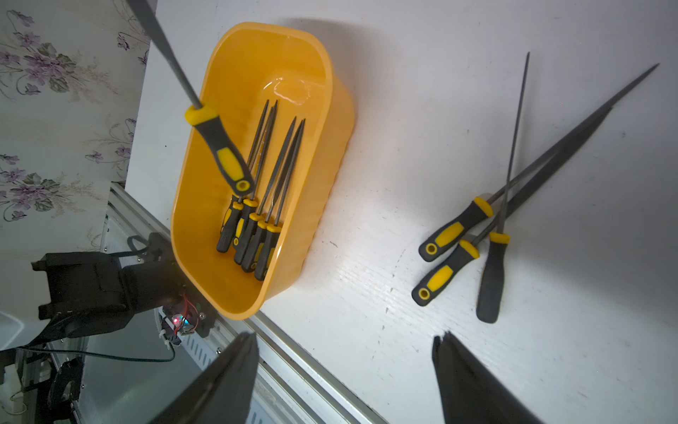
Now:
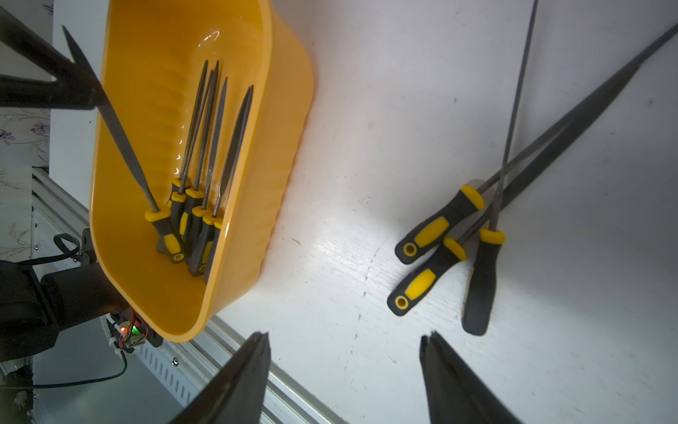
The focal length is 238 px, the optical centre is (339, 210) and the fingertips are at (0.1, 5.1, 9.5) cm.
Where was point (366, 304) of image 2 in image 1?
[392, 299]
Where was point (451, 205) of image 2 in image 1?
[466, 213]
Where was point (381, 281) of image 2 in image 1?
[406, 278]
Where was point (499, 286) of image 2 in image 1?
[507, 281]
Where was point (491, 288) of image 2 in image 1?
[500, 282]
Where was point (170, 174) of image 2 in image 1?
[230, 188]
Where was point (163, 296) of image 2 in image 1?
[224, 285]
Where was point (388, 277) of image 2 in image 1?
[412, 275]
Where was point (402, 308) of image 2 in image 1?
[425, 298]
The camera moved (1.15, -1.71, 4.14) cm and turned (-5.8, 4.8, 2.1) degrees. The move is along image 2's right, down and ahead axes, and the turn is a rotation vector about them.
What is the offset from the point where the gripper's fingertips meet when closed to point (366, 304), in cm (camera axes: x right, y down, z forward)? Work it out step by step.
Same point in image 1: (392, 299)
Lens distortion: small
Without the rotation = (392, 299) rotated by (5.8, -4.8, -2.1) degrees = (373, 270)
Disparity in y = 270 - 304 = -34 px
Pixels from centre = 270 - 210 = 60 px
Depth = (focal length * move down - pixels from centre * move ahead) / disparity = (238 * (-1.71) - 60 * 4.14) / (-34) = (-406.98 - 248.4) / (-34) = -655.38 / (-34) = 19.3 cm
Right of the camera: about 2.2 cm
Down from the camera: about 7.1 cm
From the fingertips = (right, down, depth) - fingertips = (2.2, 7.1, 19.3) - (0.1, 5.1, 9.5) = (2.1, 2.0, 9.8) cm
Would the fingertips close on that exact spot? no
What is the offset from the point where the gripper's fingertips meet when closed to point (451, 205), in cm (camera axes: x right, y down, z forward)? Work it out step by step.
Same point in image 1: (466, 213)
Lens distortion: small
Without the rotation = (466, 213) rotated by (5.8, -4.8, -2.1) degrees = (442, 185)
Disparity in y = 185 - 205 = -20 px
Pixels from centre = 185 - 210 = -25 px
Depth = (focal length * move down - pixels from centre * move ahead) / disparity = (238 * (-1.71) - (-25) * 4.14) / (-20) = (-406.98 - (-103.5)) / (-20) = -303.48 / (-20) = 15.2 cm
Right of the camera = (x - centre x) * depth / focal length = (451 - 339) * 15.2 / 238 = 7.2 cm
Down from the camera = (y - centre y) * depth / focal length = (205 - 210) * 15.2 / 238 = -0.3 cm
From the fingertips = (right, down, depth) - fingertips = (7.2, -0.3, 15.2) - (0.1, 5.1, 9.5) = (7.1, -5.4, 5.7) cm
Would the fingertips close on that exact spot? no
